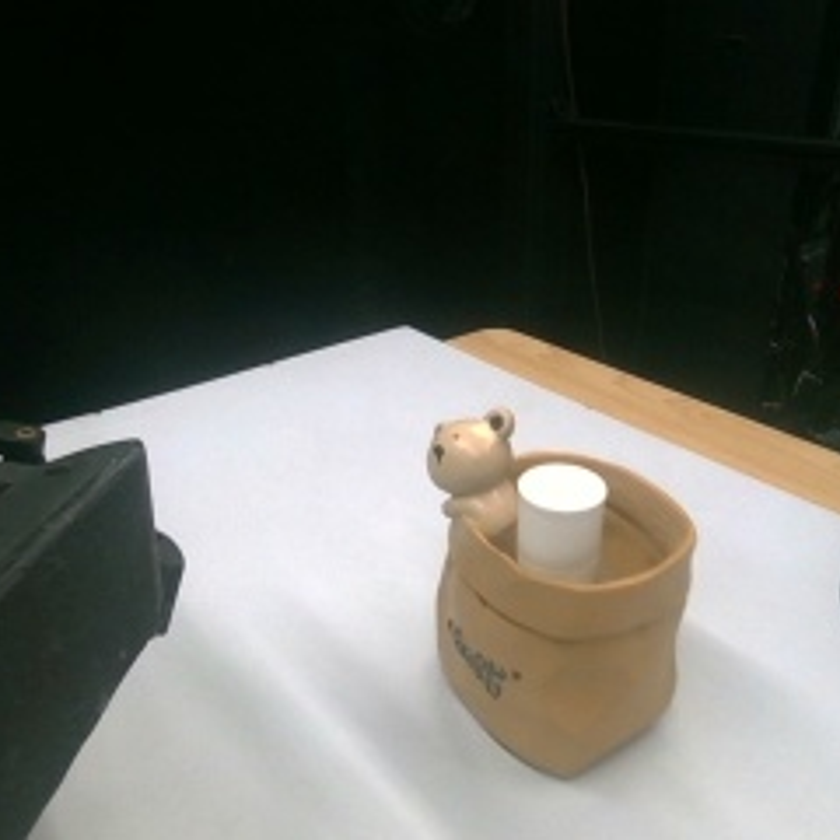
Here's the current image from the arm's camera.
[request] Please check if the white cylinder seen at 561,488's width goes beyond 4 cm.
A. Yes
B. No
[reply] B. No
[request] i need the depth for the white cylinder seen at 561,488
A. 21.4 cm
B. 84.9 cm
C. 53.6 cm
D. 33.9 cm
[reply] A. 21.4 cm
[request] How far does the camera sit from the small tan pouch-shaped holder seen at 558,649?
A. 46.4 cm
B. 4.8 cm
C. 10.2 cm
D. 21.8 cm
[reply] D. 21.8 cm
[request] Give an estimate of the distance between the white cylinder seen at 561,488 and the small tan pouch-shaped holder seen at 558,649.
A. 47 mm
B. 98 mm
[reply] A. 47 mm
